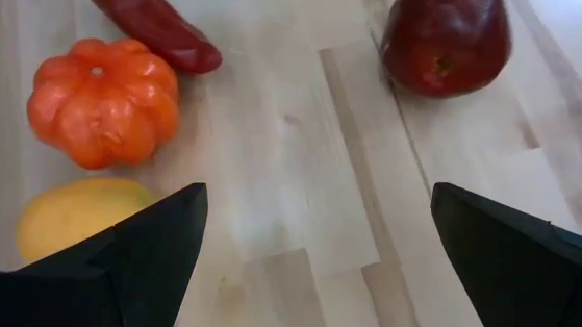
Operator: I need the approach-axis distance from the fingertips to the apple seen at 447,35. Answer in centimetres. Number only.
Robot: 9.7
Operator: In which direction and by how much should the end effector translate sideways to align with the apple seen at 447,35 (centimetres)? Number only. Use signs: + is left.
Robot: -7.1
Operator: What's the end-effector-frame vertical offset between the gripper's line and the apple seen at 447,35 (centimetres)? Number only. Positive means up.
Robot: +4.6
